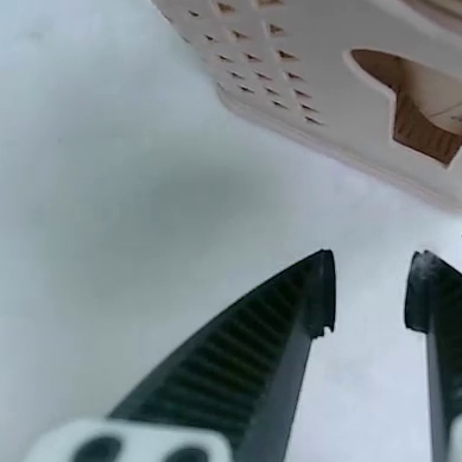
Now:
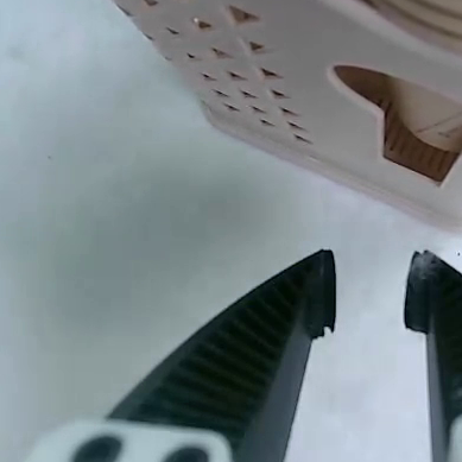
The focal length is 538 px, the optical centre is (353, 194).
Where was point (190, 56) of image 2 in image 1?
[209, 38]
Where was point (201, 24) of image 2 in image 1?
[222, 7]
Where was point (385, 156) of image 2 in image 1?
[394, 138]
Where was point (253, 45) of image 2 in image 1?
[273, 28]
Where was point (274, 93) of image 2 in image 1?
[290, 75]
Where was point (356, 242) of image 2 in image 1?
[364, 223]
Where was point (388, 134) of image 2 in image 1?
[398, 117]
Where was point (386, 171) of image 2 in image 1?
[396, 154]
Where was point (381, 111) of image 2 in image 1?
[394, 93]
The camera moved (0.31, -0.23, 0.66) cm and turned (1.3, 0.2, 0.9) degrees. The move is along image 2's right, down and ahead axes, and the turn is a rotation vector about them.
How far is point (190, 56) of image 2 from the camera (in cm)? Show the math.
In image 1: (209, 38)
Lens distortion: small
Without the rotation = (209, 38) rotated by (-1.3, -0.2, -0.9) degrees = (206, 53)
Disparity in x = 206 - 190 = 16 px
Pixels from centre = 206 - 353 = -147 px
Depth = (focal length × move right - pixels from centre × move ahead) / disparity = (538 × 0.31 - (-147) × 0.66) / 16 = (166.78 - (-97.02)) / 16 = 263.8 / 16 = 16.5 cm
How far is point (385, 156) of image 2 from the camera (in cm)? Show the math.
In image 1: (394, 138)
Lens distortion: small
Without the rotation = (394, 138) rotated by (-1.3, -0.2, -0.9) degrees = (391, 150)
Disparity in x = 391 - 385 = 6 px, too small to triangulate
Depth by eye ≈ 18.0 cm
